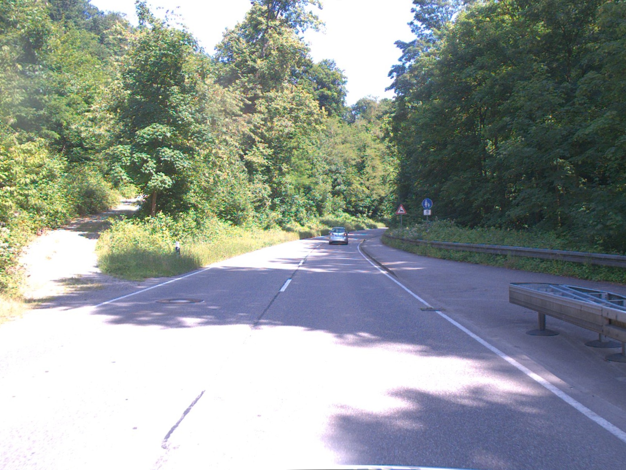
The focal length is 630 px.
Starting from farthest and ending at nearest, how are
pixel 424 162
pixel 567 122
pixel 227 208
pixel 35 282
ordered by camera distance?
pixel 227 208, pixel 424 162, pixel 567 122, pixel 35 282

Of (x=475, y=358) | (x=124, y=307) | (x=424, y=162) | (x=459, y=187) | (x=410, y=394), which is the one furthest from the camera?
(x=424, y=162)

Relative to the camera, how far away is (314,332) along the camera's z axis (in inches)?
386

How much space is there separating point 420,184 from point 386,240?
14.9 m

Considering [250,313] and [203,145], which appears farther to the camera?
[203,145]

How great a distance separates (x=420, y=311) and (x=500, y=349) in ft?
13.5

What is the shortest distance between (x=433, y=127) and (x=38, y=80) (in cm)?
2491

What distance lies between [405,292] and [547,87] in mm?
12580

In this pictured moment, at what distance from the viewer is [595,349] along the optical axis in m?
8.34

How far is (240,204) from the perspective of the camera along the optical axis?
54.5 m

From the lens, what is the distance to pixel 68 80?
3077cm

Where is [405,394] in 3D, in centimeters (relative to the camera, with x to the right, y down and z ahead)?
(89, 147, 610)

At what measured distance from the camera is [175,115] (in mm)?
27913

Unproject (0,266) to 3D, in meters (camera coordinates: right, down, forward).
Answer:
(-7.83, 0.76, 16.17)

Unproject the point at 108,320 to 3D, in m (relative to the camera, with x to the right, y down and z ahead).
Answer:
(-3.47, 1.39, 10.91)

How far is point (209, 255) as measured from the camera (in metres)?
27.3

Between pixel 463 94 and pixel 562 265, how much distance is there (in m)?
22.1

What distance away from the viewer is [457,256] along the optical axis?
92.0ft

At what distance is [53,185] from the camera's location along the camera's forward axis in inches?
1280

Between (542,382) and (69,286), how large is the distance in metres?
13.6

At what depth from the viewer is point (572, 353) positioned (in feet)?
26.5

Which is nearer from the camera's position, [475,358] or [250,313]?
[475,358]

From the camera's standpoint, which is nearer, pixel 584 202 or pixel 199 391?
pixel 199 391
